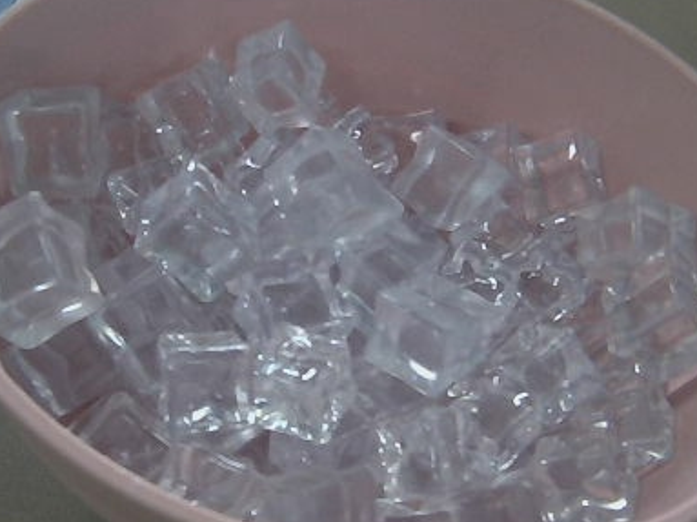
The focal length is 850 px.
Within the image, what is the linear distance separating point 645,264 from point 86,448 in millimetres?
154

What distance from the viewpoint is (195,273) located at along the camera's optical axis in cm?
20.5

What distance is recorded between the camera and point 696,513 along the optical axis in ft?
0.48

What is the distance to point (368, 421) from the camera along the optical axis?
0.19 m

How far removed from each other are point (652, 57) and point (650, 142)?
0.02m

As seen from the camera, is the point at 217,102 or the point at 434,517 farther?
the point at 217,102

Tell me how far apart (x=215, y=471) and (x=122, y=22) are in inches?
5.42

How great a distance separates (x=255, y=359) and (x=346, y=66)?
0.412ft

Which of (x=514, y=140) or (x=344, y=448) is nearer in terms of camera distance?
(x=344, y=448)

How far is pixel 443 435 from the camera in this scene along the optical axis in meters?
0.19

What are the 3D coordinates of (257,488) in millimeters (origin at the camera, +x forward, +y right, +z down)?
(170, -19, 47)

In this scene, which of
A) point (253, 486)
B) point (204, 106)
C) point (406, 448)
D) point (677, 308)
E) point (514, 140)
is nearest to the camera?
point (253, 486)

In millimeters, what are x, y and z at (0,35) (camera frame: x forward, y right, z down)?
(205, -85, -55)

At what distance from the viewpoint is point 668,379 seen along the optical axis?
215 millimetres

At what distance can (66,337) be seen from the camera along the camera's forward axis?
180mm

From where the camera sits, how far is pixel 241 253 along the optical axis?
211 mm

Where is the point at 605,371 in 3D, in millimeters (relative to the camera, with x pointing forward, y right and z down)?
(217, 64, 28)

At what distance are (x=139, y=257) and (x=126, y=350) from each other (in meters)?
0.03

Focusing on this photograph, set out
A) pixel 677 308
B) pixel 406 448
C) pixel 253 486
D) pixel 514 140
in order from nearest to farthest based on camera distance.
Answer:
pixel 253 486 → pixel 406 448 → pixel 677 308 → pixel 514 140

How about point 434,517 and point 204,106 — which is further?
point 204,106

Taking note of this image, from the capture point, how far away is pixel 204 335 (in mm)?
189

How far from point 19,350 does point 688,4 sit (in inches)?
16.66

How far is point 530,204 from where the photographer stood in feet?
0.84
